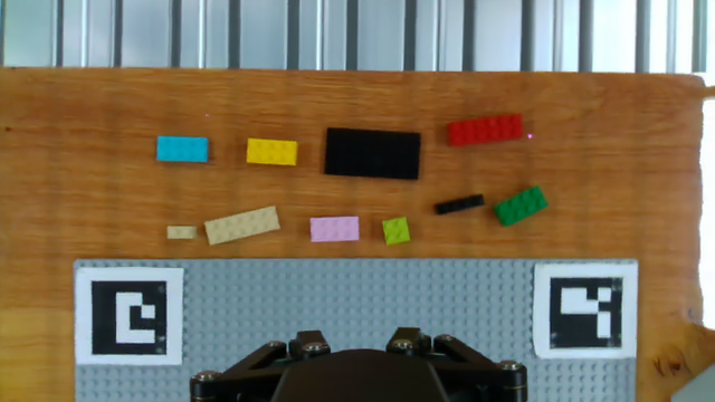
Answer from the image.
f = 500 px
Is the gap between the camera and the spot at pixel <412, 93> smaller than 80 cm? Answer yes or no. Yes.
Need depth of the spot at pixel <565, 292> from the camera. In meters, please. 0.338 m.
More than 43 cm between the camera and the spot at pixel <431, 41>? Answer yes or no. No.
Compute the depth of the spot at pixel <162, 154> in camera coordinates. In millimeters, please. 328 mm.
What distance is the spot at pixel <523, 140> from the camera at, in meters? 0.339 m.
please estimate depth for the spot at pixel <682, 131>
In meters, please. 0.342 m.
